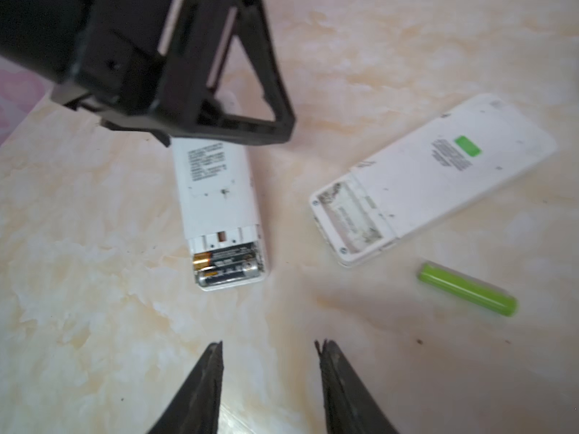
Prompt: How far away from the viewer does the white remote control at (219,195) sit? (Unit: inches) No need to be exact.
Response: 7 in

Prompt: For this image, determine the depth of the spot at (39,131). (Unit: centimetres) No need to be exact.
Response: 31 cm

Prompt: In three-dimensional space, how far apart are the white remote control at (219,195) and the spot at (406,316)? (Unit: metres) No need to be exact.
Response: 0.14 m

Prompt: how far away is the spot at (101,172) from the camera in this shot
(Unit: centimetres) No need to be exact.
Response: 25 cm

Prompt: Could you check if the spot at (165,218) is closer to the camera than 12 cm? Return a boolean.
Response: false

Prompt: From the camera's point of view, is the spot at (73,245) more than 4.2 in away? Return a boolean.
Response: true

